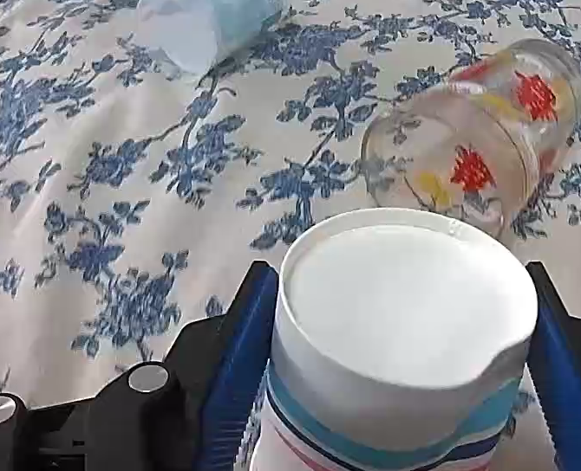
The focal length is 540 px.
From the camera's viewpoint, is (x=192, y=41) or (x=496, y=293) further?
(x=192, y=41)

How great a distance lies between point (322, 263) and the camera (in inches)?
4.24

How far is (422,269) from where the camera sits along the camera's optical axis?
102 millimetres

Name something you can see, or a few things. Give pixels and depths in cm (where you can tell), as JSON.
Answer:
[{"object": "frosted plastic cup", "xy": [218, 15], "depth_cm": 26.9}, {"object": "clear glass", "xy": [478, 136]}, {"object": "white paper cup", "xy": [389, 392], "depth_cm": 8.6}]

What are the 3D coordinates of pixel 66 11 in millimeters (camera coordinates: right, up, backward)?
(-182, 162, -365)

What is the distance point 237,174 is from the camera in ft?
0.820

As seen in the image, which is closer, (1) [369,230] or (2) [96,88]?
(1) [369,230]

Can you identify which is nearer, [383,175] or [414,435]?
[414,435]

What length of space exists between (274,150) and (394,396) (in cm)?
18.9

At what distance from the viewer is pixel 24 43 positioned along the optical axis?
13.46 inches

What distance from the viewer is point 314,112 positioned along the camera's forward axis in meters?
0.276

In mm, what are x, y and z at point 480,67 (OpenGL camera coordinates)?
(78, 69, -203)

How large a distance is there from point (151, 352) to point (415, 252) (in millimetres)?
128

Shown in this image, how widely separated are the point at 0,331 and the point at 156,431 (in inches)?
6.41

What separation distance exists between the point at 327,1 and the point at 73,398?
30.3cm

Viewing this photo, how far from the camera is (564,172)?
23.8 centimetres

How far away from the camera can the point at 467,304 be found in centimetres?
9.5

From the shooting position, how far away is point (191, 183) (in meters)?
0.246
